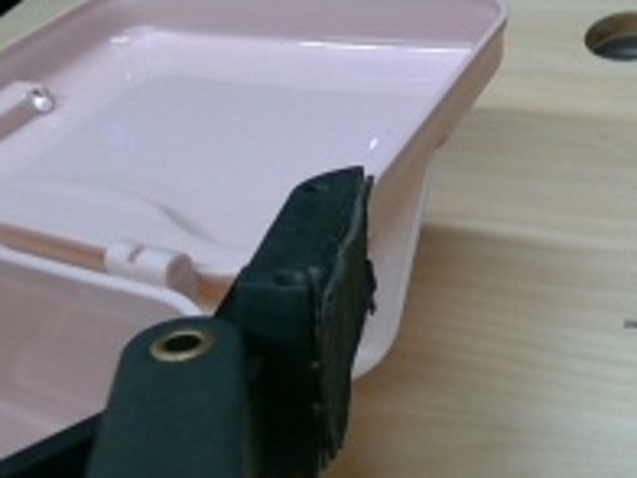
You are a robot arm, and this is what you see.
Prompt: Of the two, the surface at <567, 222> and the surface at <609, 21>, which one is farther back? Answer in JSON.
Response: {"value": "surface at <609, 21>"}

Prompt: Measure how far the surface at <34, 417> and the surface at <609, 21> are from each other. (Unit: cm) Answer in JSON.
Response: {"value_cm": 35.0}

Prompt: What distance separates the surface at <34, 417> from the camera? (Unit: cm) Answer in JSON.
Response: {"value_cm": 30.3}

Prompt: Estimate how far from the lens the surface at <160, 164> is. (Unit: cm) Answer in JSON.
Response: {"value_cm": 27.3}

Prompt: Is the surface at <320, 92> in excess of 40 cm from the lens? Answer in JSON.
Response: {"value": false}

